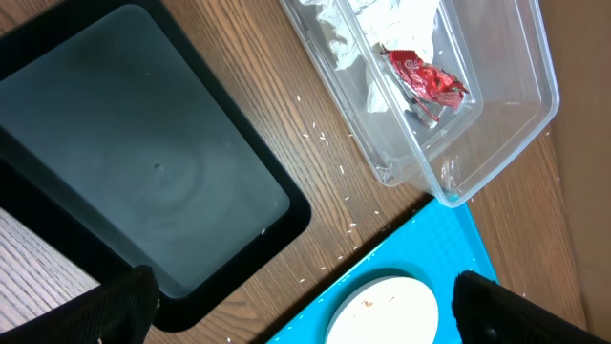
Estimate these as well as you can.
Now determine: point [553, 45] or point [530, 56], which is farther from the camera?
point [553, 45]

Could you estimate how far point [63, 201] is from the camera?
27.2 cm

What's the range from the camera to point [340, 120]?
35.9 cm

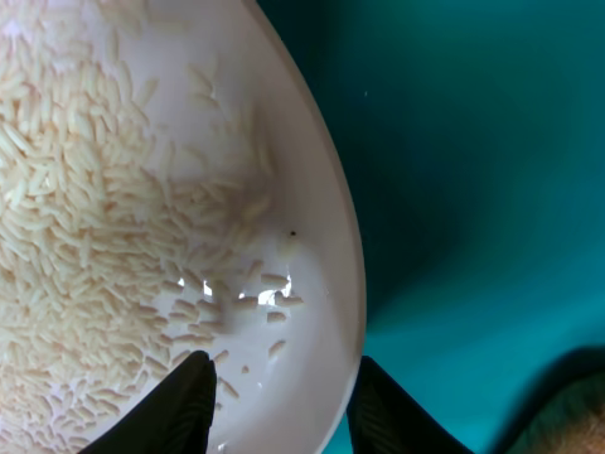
Now determine: point [497, 227] or point [221, 54], which is farther from the camera?
point [497, 227]

Could you estimate how far point [547, 184] is from the camera?
8.9 cm

What's the range from the camera to point [369, 232]?
9.5 cm

